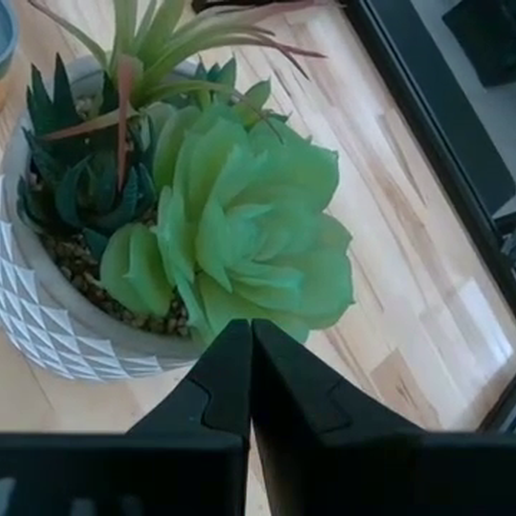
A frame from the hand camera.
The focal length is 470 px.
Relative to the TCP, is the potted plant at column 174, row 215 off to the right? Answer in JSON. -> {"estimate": false}
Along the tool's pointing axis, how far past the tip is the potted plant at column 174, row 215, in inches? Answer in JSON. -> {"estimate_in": 1.6}
